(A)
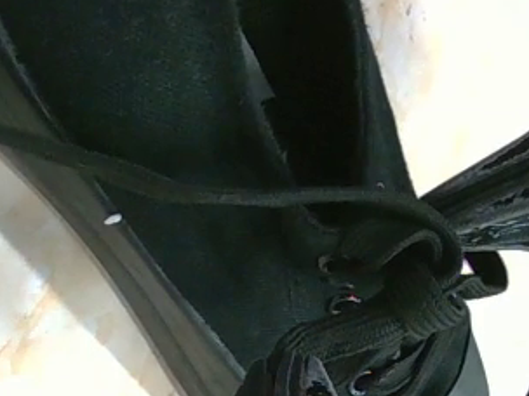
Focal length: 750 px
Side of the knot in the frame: right.
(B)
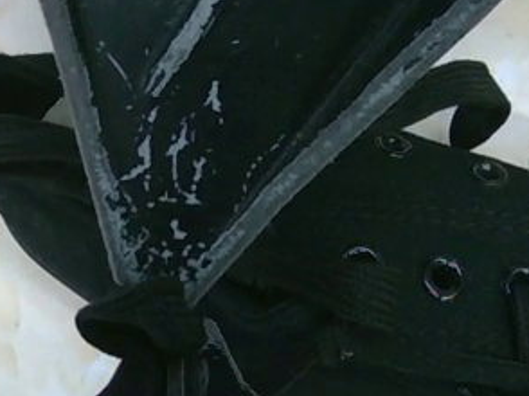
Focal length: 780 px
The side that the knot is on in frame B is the left.
